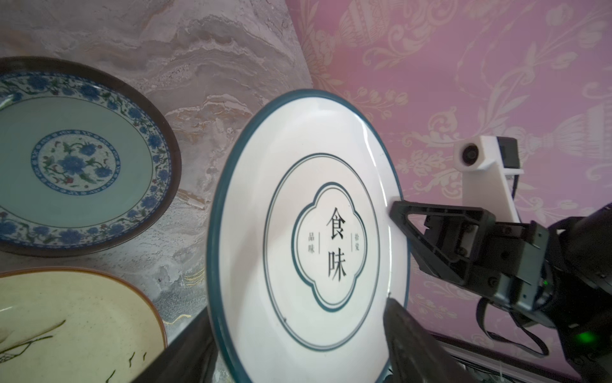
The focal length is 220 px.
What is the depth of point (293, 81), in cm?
40.2
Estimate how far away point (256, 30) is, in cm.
35.1
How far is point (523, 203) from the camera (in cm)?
38.7
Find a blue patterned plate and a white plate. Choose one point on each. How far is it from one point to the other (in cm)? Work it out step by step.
Blue patterned plate: pixel (90, 156), depth ≈ 19.5 cm
White plate: pixel (307, 254), depth ≈ 12.4 cm
Difference across the image ≈ 20.6 cm
Depth difference = 19.5 - 12.4 = 7.1 cm
Total distance = √(difference across the image² + depth difference²) = √(20.6² + 7.1²) = 21.8 cm
